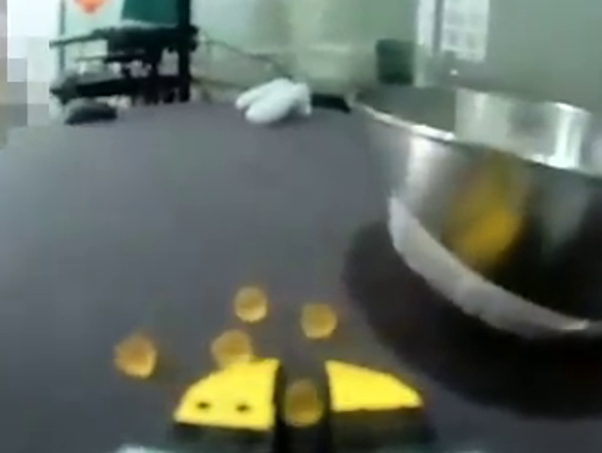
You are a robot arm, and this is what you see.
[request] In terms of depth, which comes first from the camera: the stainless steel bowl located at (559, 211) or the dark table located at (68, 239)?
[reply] stainless steel bowl
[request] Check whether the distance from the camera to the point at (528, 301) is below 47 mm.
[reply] no
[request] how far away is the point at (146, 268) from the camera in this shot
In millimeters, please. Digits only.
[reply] 188
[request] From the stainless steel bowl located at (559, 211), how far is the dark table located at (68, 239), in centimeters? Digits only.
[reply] 24.3
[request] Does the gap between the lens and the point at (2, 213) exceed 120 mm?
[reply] yes
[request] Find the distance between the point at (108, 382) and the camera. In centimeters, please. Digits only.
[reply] 11.8
